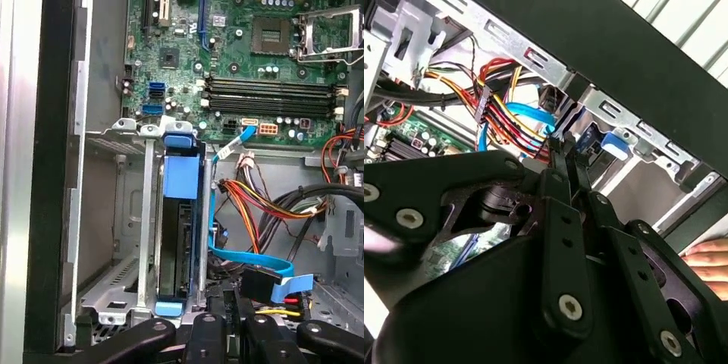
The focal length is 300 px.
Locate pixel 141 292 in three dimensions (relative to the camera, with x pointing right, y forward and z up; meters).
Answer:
(-0.026, 0.197, -0.072)

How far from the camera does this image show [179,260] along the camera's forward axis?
0.20 m

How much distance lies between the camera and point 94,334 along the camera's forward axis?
0.19m

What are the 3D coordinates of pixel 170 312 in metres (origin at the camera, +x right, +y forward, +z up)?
(-0.007, 0.187, -0.082)

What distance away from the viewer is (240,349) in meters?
0.12

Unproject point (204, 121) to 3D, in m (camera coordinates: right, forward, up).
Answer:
(0.026, 0.334, 0.068)

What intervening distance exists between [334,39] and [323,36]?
0.044 ft

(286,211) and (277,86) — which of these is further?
(277,86)

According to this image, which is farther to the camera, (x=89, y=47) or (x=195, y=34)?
(x=195, y=34)

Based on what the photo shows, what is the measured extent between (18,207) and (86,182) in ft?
0.54

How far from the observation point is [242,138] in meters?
0.28

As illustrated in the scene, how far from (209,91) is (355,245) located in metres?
0.22

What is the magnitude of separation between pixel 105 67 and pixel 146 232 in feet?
0.58

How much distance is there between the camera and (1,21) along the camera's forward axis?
0.37 metres

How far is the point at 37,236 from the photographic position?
182 millimetres

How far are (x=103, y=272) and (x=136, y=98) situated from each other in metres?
0.19

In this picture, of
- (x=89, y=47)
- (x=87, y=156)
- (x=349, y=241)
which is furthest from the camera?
(x=349, y=241)

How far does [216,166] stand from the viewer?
34.4 cm

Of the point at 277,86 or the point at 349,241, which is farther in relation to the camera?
the point at 277,86

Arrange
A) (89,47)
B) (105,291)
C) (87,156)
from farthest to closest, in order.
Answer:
(87,156) → (105,291) → (89,47)

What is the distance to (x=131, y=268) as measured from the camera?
0.947 feet

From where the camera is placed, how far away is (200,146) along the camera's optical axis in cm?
20.1

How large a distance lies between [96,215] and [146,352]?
0.652ft
